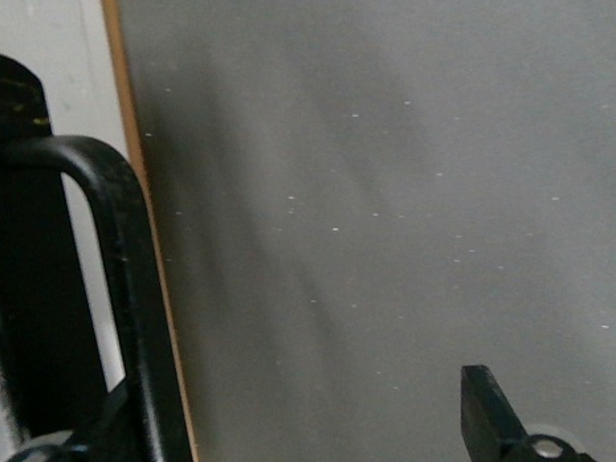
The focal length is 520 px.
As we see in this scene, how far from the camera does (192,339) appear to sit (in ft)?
1.056

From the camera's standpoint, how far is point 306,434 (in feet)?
1.018

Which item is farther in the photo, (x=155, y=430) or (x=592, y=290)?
(x=592, y=290)

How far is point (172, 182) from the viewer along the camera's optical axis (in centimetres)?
29.8

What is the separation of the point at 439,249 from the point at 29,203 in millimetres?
178

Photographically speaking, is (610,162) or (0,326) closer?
(0,326)

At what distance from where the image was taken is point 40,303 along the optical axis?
0.151 meters

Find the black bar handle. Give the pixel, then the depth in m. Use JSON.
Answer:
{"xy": [130, 282], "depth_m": 0.123}

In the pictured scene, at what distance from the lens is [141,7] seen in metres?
0.278

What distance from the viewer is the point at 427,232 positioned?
0.253 meters

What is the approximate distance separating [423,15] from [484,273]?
127 mm

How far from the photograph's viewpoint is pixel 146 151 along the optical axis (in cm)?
29.9

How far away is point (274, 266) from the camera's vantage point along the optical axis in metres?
0.289

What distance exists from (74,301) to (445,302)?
6.80 inches

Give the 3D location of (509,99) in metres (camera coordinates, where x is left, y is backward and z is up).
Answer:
(-0.091, -0.224, 0.060)

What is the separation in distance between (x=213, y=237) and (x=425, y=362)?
0.136m

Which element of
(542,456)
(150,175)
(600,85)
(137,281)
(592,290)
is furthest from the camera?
(150,175)

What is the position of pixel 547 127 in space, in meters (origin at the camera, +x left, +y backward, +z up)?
(-0.108, -0.222, 0.047)
